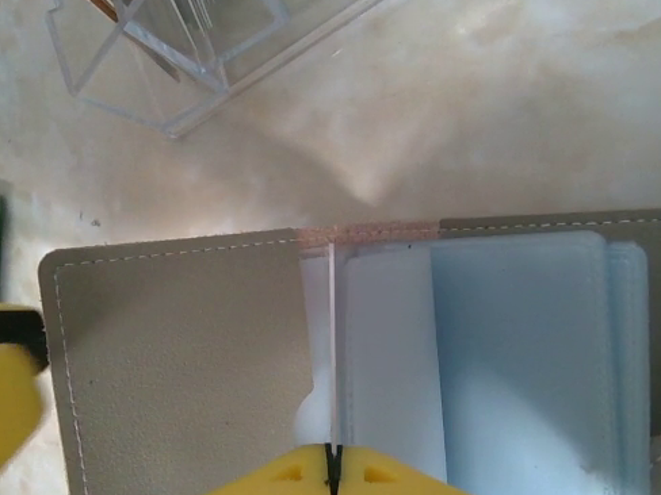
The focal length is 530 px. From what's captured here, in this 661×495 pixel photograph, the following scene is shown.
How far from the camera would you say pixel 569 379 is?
9.6 cm

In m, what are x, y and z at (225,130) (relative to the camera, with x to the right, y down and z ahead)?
(-0.033, -0.037, 0.172)

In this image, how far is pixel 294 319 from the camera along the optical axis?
122 millimetres

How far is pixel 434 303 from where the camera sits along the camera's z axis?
4.22 inches

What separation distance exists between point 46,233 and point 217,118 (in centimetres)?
11.4

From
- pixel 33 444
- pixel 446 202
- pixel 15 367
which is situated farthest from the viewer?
pixel 33 444

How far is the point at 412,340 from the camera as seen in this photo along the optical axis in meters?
0.106

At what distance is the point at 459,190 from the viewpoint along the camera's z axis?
5.23 inches

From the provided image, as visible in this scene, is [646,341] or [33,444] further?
[33,444]

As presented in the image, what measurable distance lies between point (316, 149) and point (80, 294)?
7.4 cm

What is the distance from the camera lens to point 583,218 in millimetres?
117

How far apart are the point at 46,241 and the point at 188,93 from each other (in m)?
0.109

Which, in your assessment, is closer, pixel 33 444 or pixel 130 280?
pixel 130 280

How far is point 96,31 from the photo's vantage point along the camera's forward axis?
200 millimetres

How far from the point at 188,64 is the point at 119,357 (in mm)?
81

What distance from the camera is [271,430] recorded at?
0.395 feet

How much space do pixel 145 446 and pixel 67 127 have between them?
15.1cm

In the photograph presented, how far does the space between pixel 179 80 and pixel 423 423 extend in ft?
0.446

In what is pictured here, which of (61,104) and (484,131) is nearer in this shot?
(484,131)

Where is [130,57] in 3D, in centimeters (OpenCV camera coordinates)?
(-7.1, -6.7, 19.1)

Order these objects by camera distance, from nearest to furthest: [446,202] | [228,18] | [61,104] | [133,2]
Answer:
1. [133,2]
2. [446,202]
3. [228,18]
4. [61,104]

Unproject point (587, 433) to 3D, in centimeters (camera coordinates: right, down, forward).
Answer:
(4.7, 3.4, 9.5)

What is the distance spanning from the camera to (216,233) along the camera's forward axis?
180mm
